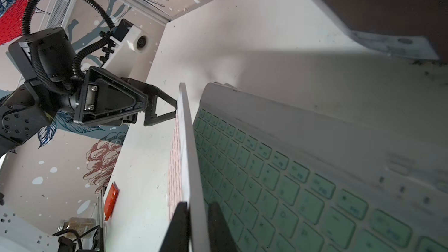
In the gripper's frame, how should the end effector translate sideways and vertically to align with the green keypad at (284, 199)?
The gripper should go 5.8 centimetres to the right and 3.1 centimetres down.
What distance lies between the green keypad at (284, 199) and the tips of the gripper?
Estimated at 7.3 centimetres.
